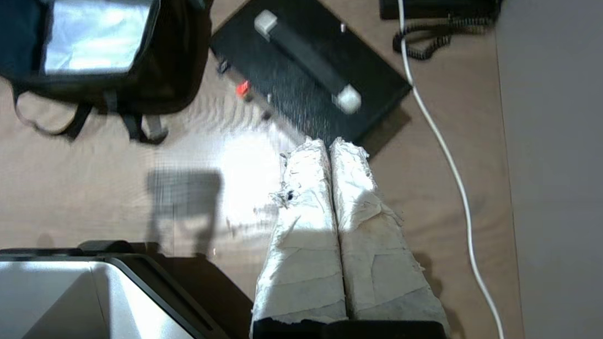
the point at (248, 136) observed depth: 0.658 m
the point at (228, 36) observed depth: 0.532 m
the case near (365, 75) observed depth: 0.510 m
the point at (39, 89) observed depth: 0.537 m
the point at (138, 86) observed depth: 0.554 m
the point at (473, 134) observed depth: 0.643 m
